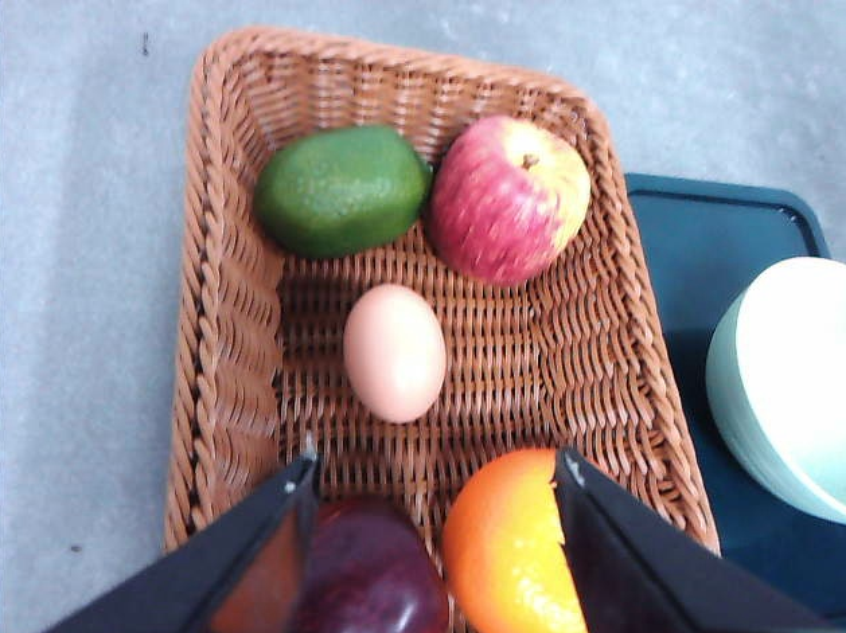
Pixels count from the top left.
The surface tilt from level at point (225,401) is 68 deg.
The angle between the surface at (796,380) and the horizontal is 16 deg.
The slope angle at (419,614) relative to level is 28 deg.
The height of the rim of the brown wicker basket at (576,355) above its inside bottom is 6 centimetres.
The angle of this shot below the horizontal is 62 deg.
